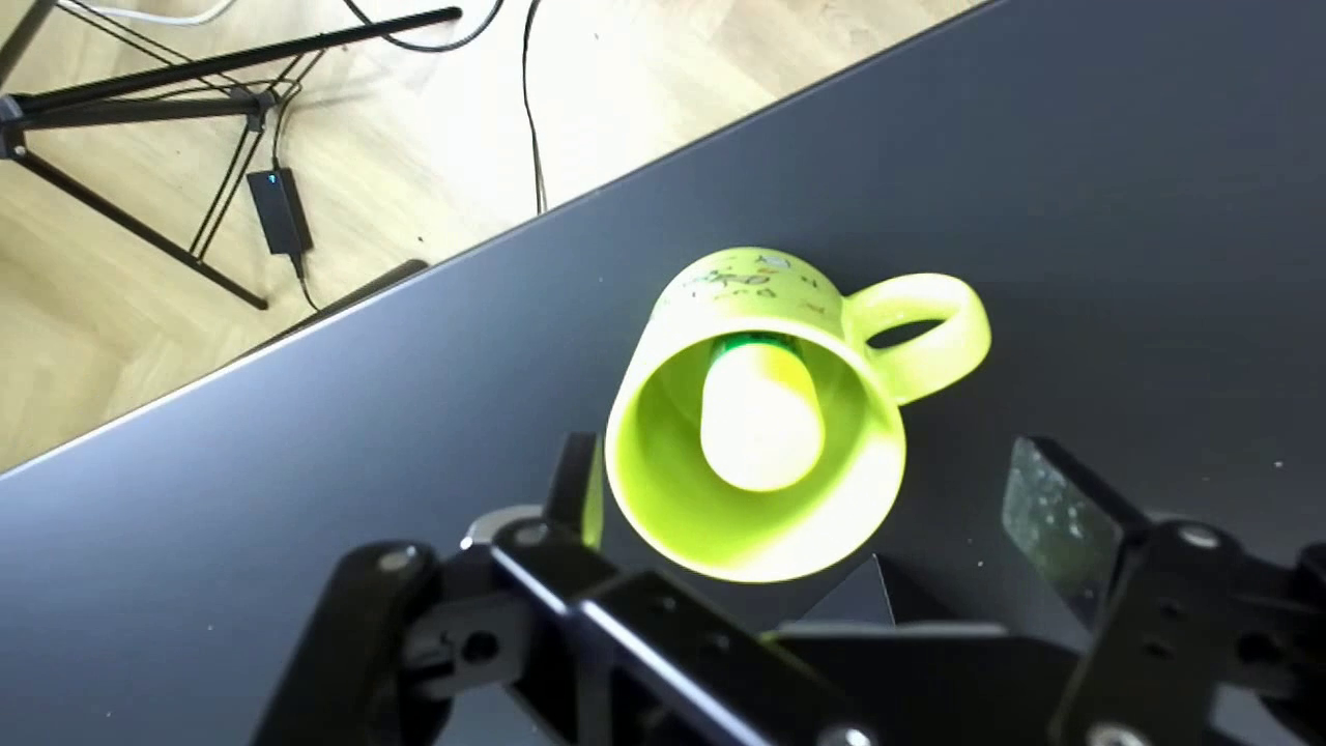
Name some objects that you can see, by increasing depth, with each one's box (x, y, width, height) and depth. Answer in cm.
- white cylindrical object: [700, 334, 125, 158]; 18.9 cm
- yellow-green mug: [605, 248, 385, 334]; 23.1 cm
- black metal stand: [0, 0, 461, 310]; 80.9 cm
- black power adapter: [246, 167, 73, 144]; 108.0 cm

